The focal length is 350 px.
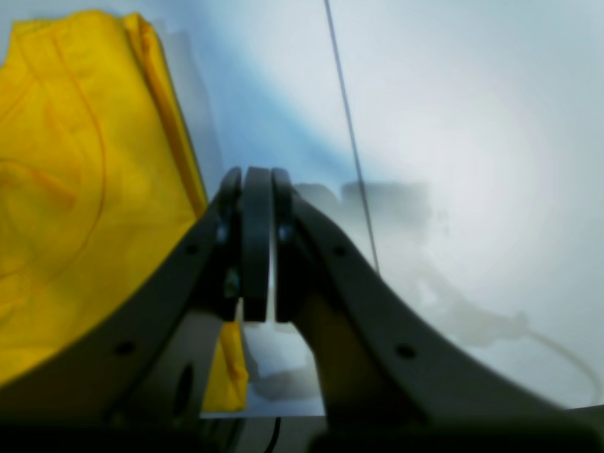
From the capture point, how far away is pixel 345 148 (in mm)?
169

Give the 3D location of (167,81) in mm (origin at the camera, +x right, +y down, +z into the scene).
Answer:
(-65, -71, 164)

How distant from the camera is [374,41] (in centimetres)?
15.4

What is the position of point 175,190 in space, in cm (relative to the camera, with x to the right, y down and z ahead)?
(-6.6, -1.8, 17.6)

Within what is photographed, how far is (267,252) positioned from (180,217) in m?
0.104

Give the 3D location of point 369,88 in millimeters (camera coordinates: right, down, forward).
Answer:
(29, -61, 160)

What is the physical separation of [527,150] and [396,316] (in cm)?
13.5

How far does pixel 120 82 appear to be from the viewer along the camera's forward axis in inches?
6.32

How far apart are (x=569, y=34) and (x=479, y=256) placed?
98mm

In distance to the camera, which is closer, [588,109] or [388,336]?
[388,336]

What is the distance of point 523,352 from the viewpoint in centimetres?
19.4

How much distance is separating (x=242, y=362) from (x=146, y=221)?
0.104 m

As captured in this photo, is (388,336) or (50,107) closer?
(388,336)

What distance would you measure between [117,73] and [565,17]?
19.1 cm

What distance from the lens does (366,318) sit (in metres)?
0.065

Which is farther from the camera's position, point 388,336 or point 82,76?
point 82,76

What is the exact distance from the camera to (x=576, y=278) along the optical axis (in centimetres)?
18.1

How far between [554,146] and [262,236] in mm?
145

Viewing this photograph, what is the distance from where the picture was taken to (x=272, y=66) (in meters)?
0.160

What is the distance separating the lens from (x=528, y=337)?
192 mm

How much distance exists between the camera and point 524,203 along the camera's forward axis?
17.1 cm
